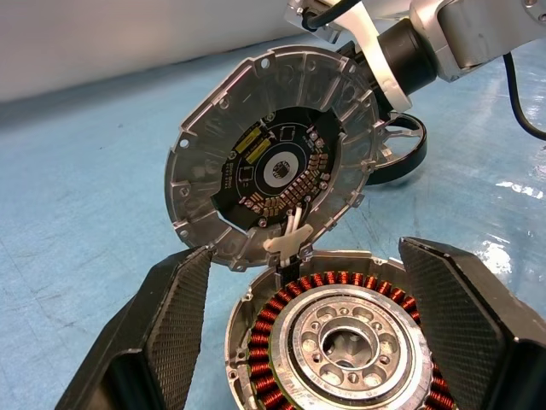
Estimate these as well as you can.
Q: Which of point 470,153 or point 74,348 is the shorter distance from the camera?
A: Going with point 74,348.
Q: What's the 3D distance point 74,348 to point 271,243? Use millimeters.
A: My estimate is 108 millimetres.
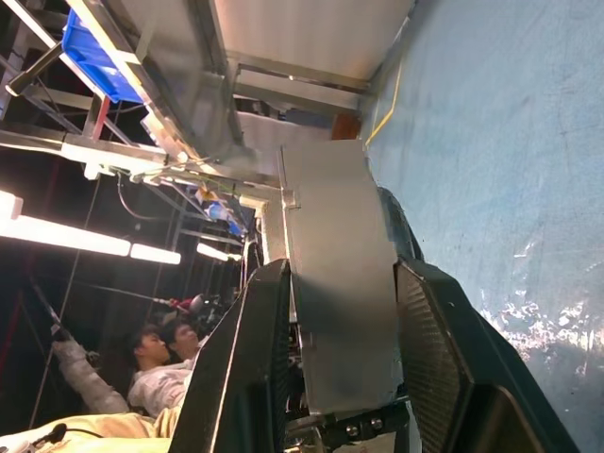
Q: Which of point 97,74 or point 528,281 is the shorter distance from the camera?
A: Going with point 528,281.
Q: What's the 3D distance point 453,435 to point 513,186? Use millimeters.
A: My estimate is 237 millimetres.
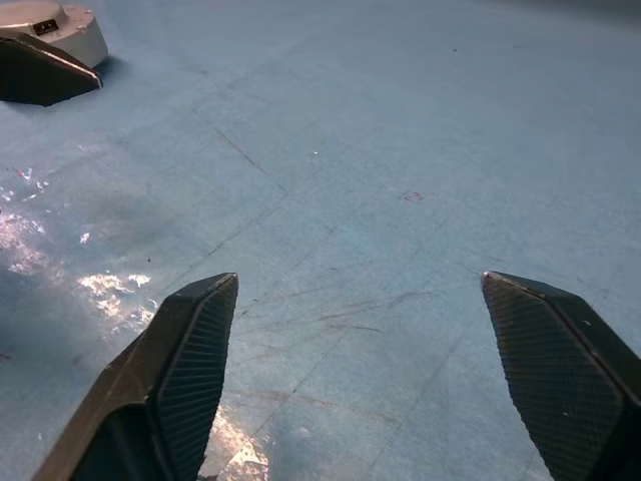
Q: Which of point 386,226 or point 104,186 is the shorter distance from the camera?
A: Going with point 386,226.
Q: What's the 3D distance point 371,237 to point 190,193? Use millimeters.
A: My estimate is 104 millimetres.
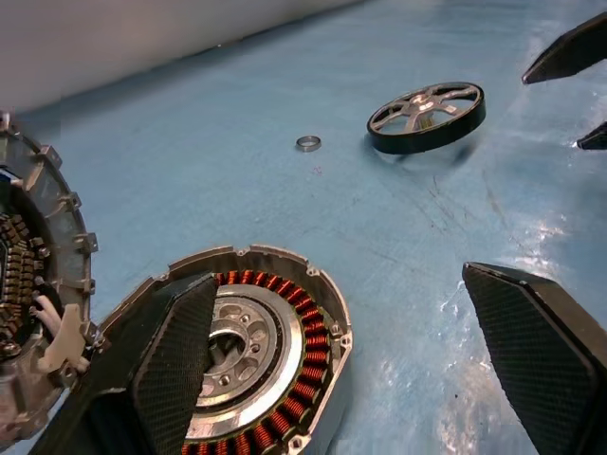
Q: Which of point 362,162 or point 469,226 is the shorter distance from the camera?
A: Going with point 469,226.
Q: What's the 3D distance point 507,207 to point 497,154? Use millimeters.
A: My estimate is 62 millimetres.
